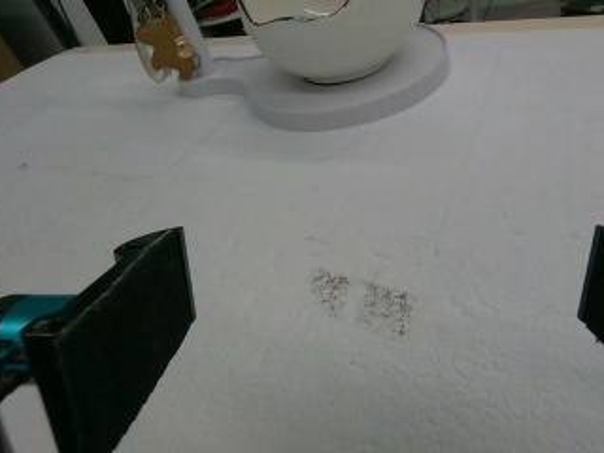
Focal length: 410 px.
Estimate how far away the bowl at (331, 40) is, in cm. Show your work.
True size ≈ 10.4 cm
Edge pixels: (255, 42), (402, 42)
Apparent size = 402 - 255 = 147 px
Distance from the camera = focal length × true size / apparent size = 410 × 10.4 / 147 = 29.0 cm
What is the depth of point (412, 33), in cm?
35.1
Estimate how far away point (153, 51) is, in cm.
36.3
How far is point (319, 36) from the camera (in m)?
0.263
